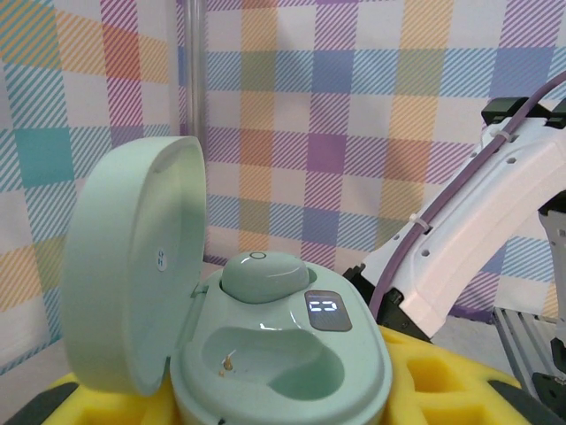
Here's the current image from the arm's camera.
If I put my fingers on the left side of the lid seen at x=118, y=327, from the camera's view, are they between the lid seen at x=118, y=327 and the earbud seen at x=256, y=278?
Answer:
No.
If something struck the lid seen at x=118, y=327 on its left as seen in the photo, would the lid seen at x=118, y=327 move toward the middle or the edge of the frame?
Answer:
The middle.
